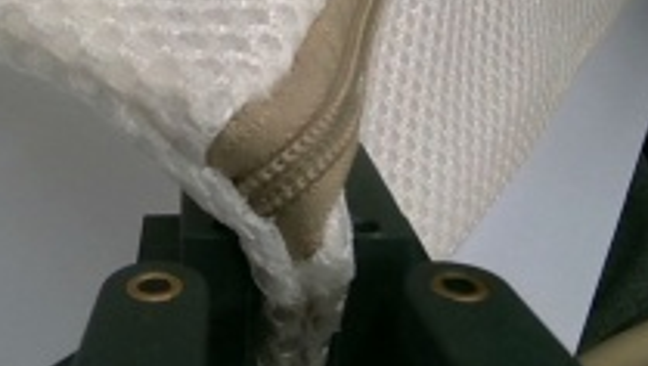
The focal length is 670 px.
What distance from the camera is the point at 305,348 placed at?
0.082 metres

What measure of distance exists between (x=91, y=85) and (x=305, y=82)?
25 mm

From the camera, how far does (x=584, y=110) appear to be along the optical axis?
22.4cm

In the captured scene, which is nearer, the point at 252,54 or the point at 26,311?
the point at 252,54

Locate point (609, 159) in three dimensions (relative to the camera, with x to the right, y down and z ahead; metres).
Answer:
(0.082, -0.007, 0.217)

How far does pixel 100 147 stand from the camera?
12.1 cm

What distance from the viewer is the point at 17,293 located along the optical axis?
0.109 meters

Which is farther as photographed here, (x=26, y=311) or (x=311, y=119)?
(x=26, y=311)

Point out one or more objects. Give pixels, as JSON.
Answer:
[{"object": "zipper", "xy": [348, 35]}]

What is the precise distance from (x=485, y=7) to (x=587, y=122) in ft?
0.244

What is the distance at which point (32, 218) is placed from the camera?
0.382 feet

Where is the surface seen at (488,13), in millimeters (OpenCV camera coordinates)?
(38, -40, 166)

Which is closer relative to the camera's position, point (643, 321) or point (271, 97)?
point (271, 97)

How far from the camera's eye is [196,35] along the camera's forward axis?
0.074 meters

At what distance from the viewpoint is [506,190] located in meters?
0.190

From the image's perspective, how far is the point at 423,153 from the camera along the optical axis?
0.439 ft

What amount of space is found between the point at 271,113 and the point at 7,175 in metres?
0.069

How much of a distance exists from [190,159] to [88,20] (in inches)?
0.76
